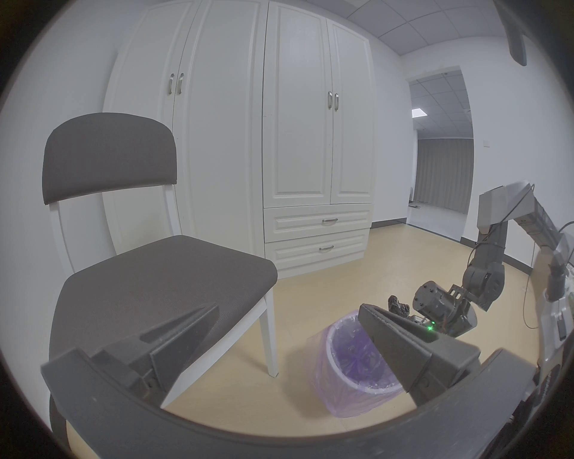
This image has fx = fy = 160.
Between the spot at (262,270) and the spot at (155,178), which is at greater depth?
spot at (155,178)
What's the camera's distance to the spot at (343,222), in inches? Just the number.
37.8
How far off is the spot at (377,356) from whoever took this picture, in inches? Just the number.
11.8
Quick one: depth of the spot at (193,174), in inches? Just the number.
23.3
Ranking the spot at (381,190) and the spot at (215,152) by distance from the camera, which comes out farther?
spot at (381,190)
